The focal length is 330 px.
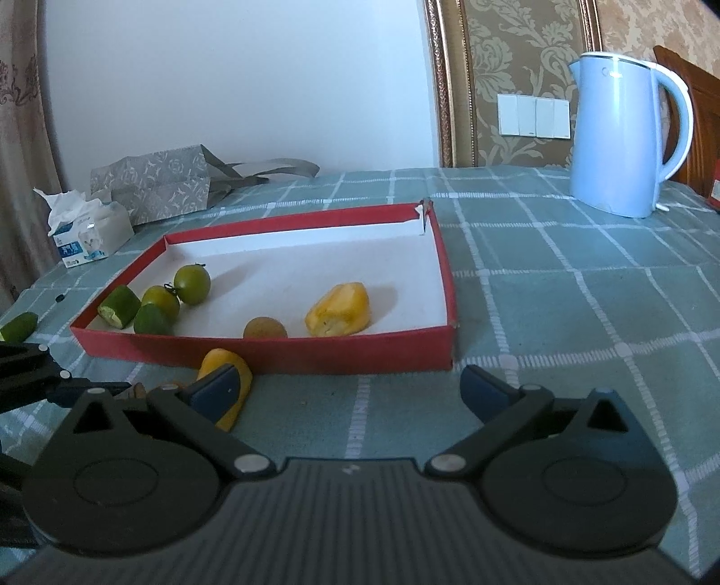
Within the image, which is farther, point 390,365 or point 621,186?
point 621,186

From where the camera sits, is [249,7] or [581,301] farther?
[249,7]

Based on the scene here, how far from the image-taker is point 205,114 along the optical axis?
0.742 metres

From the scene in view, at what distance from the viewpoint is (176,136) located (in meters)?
0.778

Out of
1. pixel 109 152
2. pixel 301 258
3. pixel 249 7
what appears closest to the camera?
pixel 301 258

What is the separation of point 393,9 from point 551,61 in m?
0.369

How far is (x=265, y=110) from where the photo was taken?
2.397ft

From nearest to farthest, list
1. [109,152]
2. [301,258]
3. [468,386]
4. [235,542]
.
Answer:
[235,542], [468,386], [301,258], [109,152]

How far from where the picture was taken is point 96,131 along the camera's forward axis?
776mm

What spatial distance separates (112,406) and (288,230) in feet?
1.010

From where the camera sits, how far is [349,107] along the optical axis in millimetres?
709

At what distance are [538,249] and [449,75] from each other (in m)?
0.459

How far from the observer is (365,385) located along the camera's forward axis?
19.4cm

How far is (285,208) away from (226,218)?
0.332 feet

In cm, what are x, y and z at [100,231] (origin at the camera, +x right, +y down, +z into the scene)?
(-41.1, -8.9, 43.8)

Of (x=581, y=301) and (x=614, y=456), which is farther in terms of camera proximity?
(x=581, y=301)

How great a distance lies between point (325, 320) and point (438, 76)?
586mm

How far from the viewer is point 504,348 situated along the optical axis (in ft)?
0.659

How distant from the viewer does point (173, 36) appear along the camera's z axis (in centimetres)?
62.2

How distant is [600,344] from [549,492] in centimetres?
20.0

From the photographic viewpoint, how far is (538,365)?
0.183m

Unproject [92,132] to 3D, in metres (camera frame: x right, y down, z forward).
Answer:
(-0.846, -0.505, 0.775)

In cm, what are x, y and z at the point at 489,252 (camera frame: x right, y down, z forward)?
(13.7, -3.2, 30.9)
